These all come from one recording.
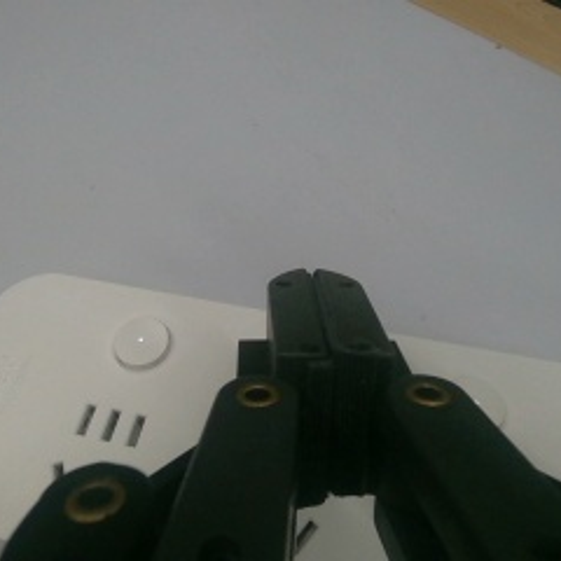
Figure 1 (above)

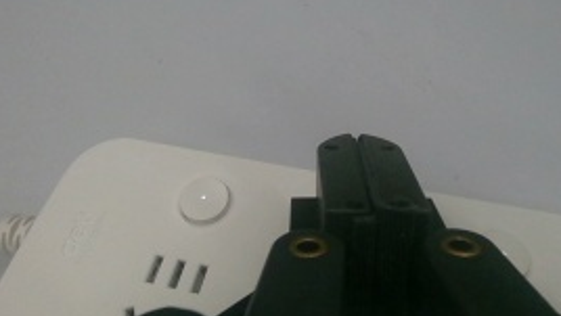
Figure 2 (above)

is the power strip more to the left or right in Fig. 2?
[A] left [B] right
[A] left
